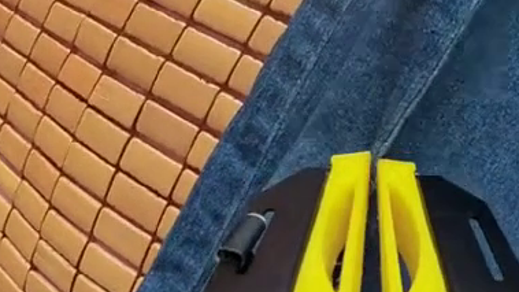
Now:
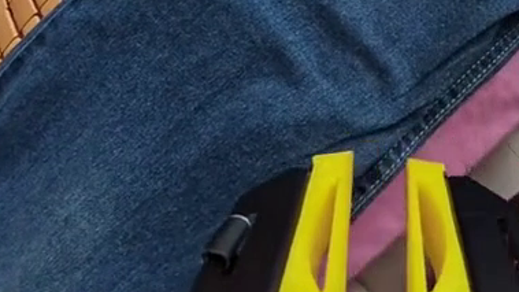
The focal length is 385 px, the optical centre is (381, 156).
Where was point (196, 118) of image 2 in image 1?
out of view
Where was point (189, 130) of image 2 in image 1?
out of view
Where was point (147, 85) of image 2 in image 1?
out of view
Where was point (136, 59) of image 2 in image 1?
out of view
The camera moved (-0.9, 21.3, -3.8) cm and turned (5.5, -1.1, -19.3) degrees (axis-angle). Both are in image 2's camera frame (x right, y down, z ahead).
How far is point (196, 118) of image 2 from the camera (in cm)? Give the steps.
Match in image 1: out of view, so can't triangulate
Depth by eye ≈ 20.9 cm
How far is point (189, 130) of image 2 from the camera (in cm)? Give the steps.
Match in image 1: out of view, so can't triangulate
Depth by eye ≈ 20.9 cm
